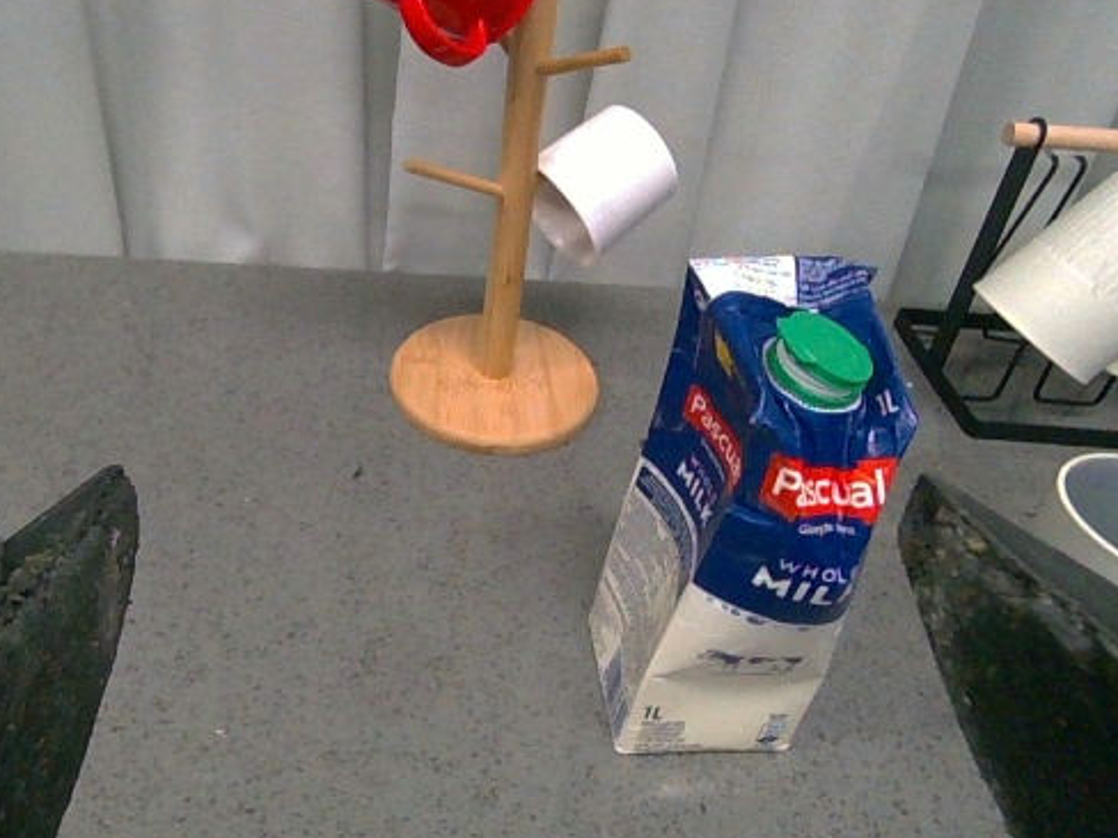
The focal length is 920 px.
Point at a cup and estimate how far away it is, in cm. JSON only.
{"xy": [608, 172], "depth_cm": 49.8}
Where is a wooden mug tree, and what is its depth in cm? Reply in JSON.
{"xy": [486, 378], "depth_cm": 57.3}
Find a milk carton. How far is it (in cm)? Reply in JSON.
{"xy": [782, 429], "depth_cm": 27.1}
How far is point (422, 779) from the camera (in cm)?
36.6
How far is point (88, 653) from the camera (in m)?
0.087
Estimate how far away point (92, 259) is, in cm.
68.7
